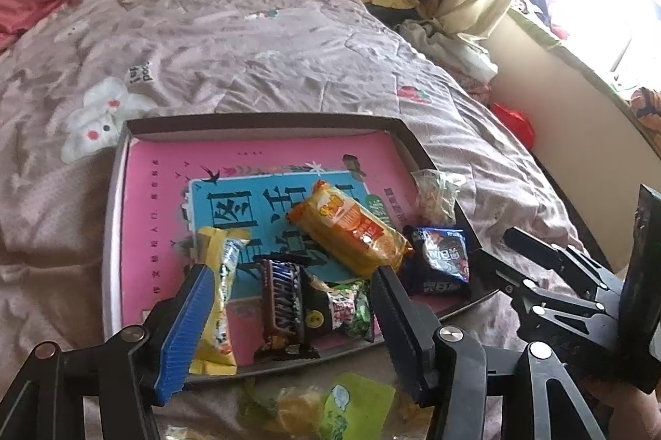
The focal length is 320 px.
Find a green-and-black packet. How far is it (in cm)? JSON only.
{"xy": [344, 308], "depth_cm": 19.4}
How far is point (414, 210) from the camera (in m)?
0.305
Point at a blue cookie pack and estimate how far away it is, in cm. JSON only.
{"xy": [439, 260], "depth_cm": 24.1}
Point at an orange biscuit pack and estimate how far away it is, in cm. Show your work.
Location: (348, 232)
Edge pixels: (308, 197), (396, 270)
Span in the image = sqrt((396 - 308)^2 + (270 - 197)^2) = 114 px
True span ≈ 9.0 cm
Depth = focal length * true span / span in the image = 320 * 9.0 / 114 = 25.3 cm
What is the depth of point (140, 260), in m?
0.215
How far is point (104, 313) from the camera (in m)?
0.157
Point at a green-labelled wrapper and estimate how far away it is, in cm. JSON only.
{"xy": [344, 413], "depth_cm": 14.4}
